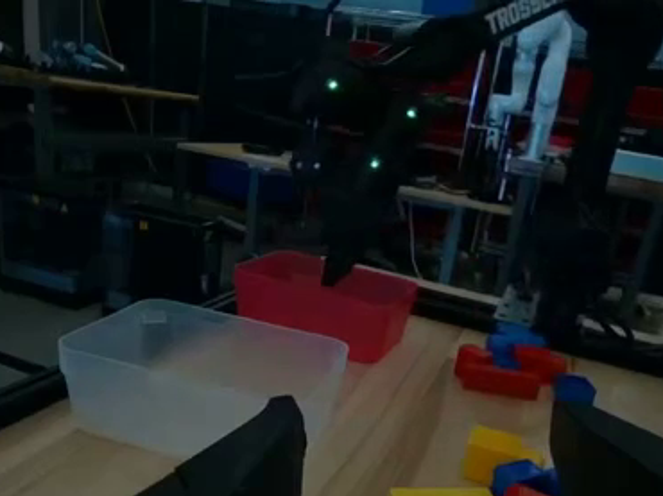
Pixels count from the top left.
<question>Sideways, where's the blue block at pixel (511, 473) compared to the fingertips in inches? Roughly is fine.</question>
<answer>right 3 inches</answer>
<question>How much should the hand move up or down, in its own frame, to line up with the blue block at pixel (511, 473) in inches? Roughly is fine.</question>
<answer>down 7 inches</answer>
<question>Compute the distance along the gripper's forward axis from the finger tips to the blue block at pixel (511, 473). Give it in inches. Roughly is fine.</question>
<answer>10 inches</answer>
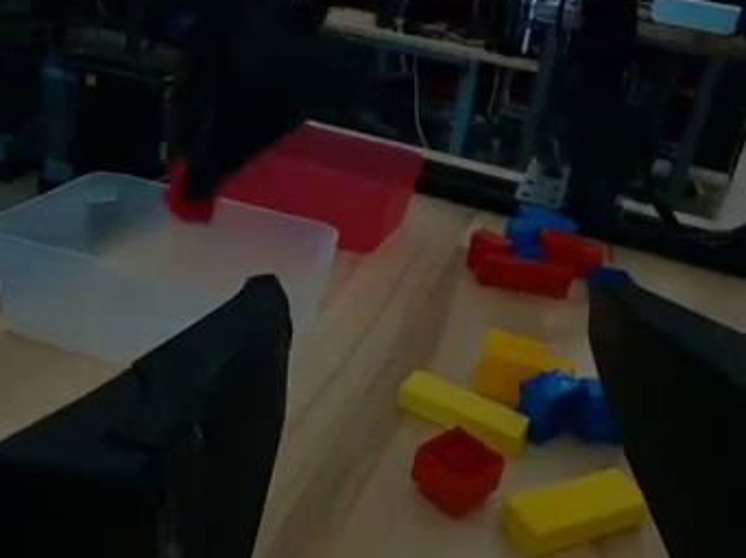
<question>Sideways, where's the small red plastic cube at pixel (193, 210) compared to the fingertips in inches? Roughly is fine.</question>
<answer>left 5 inches</answer>
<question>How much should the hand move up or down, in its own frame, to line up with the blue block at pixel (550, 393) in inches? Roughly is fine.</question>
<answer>down 7 inches</answer>
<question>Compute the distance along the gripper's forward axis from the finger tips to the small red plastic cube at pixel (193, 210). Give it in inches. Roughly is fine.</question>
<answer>11 inches</answer>
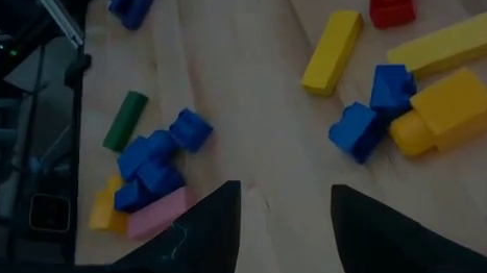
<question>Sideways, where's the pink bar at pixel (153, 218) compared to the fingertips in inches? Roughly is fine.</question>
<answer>left 4 inches</answer>
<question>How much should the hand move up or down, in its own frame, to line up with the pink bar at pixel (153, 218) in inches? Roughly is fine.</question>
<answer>down 5 inches</answer>
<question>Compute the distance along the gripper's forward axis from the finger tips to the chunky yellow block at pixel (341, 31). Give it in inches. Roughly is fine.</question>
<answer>8 inches</answer>
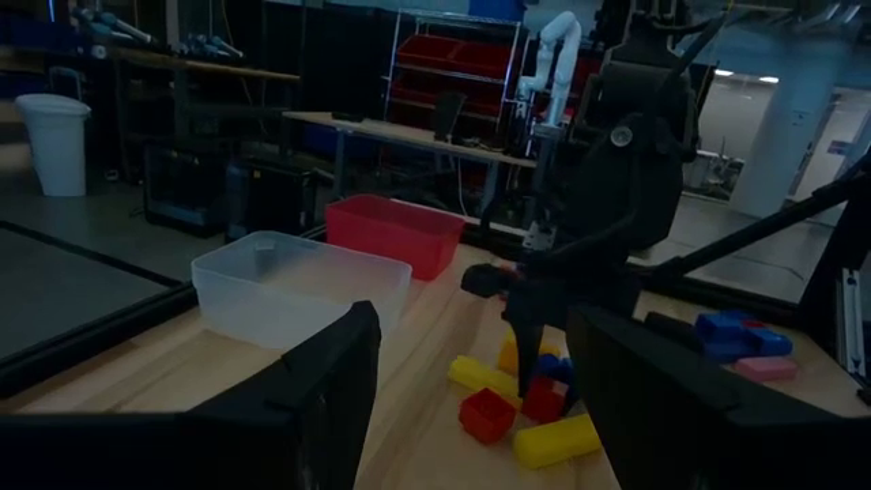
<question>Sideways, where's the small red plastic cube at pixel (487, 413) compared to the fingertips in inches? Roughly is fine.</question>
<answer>right 1 inch</answer>
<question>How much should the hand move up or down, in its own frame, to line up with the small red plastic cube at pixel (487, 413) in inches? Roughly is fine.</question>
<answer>down 7 inches</answer>
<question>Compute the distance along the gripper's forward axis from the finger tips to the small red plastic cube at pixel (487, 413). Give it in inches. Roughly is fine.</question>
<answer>7 inches</answer>
